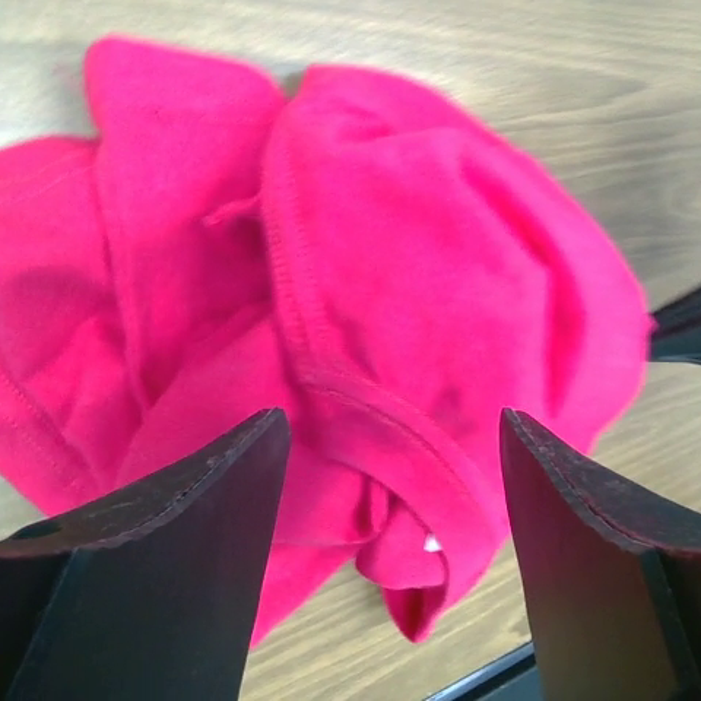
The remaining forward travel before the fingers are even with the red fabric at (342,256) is 52 mm.
